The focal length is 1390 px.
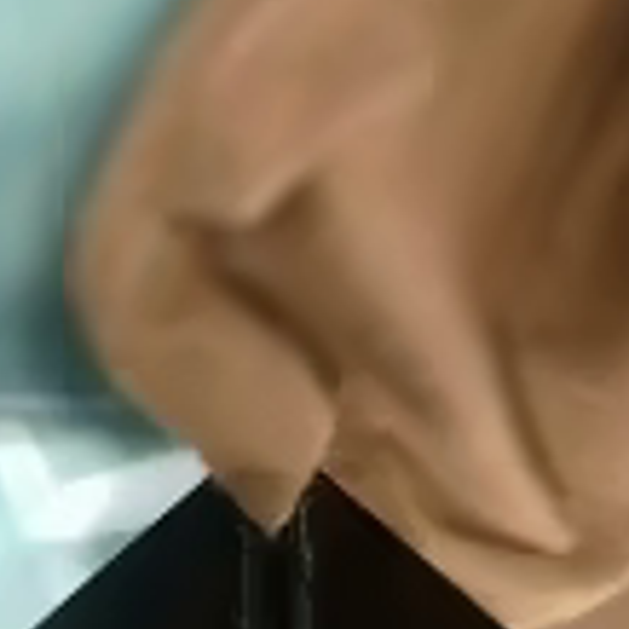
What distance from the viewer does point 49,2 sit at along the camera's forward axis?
120mm

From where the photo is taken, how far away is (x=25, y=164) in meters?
0.13

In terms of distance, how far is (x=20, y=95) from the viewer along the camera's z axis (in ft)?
0.41

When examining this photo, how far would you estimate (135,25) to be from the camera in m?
0.13

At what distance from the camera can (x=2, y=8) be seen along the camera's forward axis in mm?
118

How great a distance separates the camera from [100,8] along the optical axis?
12.3 cm
